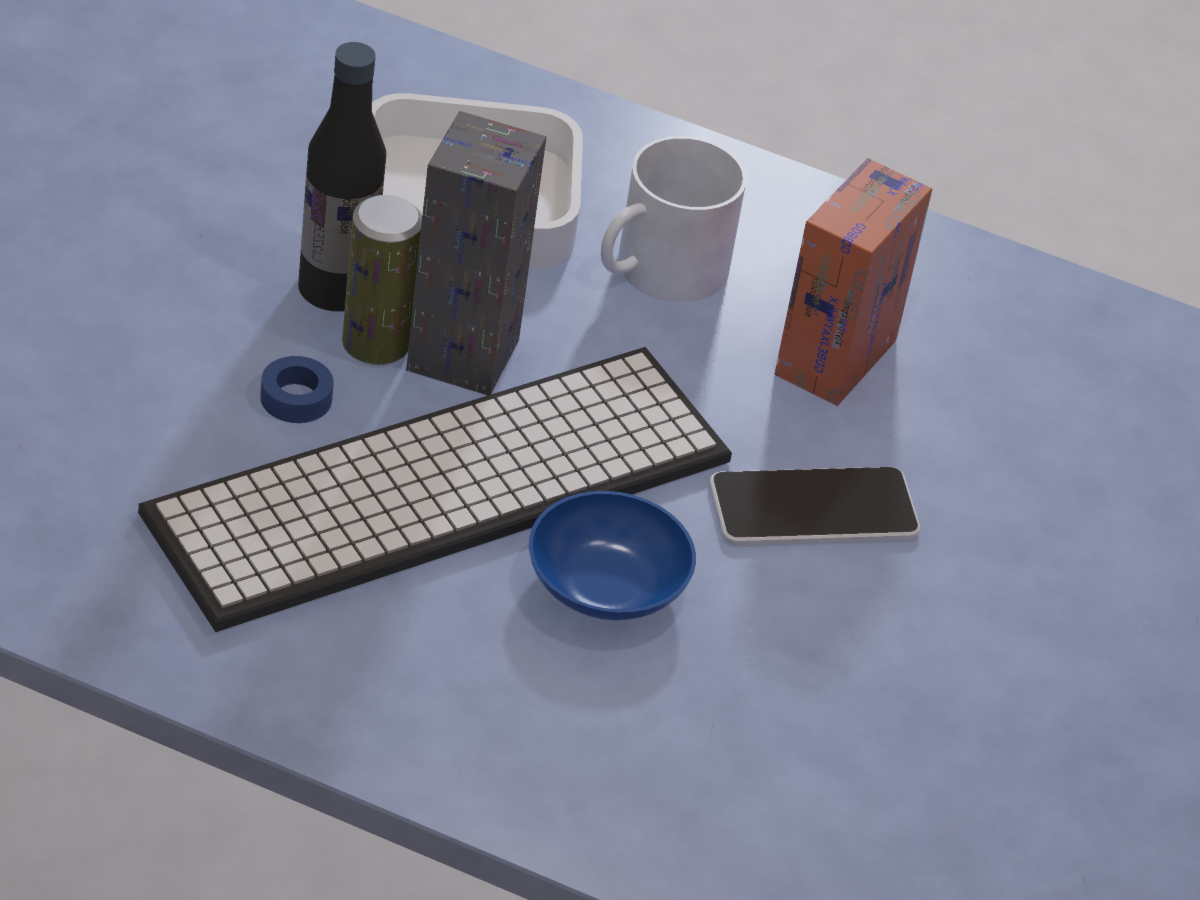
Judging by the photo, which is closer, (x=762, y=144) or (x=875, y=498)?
(x=875, y=498)

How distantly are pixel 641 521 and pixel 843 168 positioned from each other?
170.4 cm

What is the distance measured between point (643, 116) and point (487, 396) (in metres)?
0.401

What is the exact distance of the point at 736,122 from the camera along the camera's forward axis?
4.207 meters

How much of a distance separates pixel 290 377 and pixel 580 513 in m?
0.260

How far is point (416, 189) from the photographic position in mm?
2802

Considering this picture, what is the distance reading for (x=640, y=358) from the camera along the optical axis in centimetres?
266.4

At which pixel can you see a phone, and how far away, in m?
(813,506), 2.580 m

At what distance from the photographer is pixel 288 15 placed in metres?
2.955

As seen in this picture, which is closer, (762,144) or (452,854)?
(452,854)

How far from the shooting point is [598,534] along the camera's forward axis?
8.306 feet

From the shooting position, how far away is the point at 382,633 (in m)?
2.447

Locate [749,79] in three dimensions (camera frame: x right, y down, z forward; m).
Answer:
(0.187, -0.463, 4.273)

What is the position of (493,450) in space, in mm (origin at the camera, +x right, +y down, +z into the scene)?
(-80, 0, 2571)

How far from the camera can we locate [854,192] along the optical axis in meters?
2.616

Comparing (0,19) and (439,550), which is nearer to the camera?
(439,550)

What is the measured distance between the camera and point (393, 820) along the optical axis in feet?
7.646

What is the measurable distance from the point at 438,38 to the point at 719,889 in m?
0.942
